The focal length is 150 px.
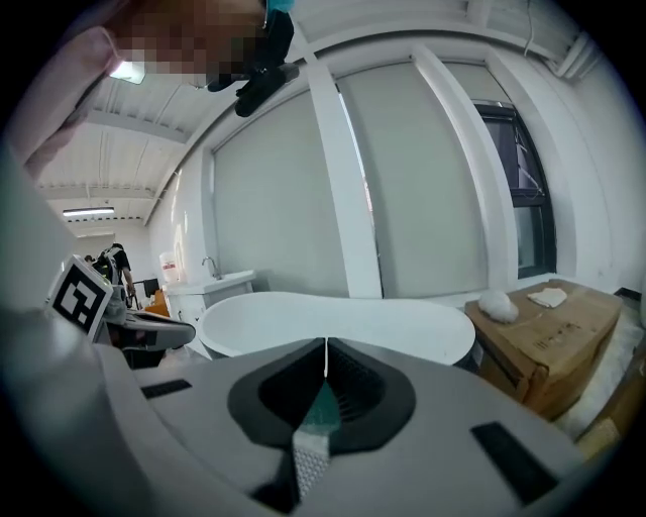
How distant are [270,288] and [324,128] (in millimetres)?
1449

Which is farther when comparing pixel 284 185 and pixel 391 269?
pixel 284 185

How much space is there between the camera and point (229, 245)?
1585 millimetres

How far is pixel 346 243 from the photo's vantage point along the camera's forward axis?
0.980 meters

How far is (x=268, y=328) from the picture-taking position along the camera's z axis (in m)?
0.963

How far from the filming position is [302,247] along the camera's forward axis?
4.085ft

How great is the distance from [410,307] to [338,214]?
2.360 feet

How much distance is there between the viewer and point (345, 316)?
95.0 cm

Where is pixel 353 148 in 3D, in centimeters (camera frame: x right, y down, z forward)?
(19.1, -77.7, 89.0)

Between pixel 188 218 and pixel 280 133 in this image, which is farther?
pixel 188 218

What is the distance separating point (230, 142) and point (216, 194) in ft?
2.239

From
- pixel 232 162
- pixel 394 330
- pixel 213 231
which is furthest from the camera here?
pixel 213 231

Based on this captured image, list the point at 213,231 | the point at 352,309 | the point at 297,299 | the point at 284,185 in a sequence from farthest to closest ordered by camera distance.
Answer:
the point at 213,231 > the point at 284,185 > the point at 297,299 > the point at 352,309

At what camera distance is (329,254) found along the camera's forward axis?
1.166 metres

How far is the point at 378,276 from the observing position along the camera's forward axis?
930 millimetres

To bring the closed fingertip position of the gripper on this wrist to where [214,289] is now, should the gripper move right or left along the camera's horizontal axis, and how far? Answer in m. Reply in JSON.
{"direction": "left", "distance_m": 0.763}

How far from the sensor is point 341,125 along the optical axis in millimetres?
891

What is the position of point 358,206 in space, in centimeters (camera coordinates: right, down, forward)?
(21.0, -36.1, 92.7)

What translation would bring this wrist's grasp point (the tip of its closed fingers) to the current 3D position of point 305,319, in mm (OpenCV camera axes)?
(-136, 341, 926)

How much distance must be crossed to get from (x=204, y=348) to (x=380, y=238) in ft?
5.634

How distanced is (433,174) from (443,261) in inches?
23.76

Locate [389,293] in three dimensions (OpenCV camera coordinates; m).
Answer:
(0.459, 0.217, 1.054)

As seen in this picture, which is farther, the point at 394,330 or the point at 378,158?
the point at 378,158

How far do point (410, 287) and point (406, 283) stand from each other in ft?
0.138

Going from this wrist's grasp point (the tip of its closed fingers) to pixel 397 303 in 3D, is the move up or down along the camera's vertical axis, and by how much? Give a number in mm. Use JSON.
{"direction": "down", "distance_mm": 183}

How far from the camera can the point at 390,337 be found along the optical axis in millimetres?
794

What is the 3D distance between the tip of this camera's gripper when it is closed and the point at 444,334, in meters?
0.725
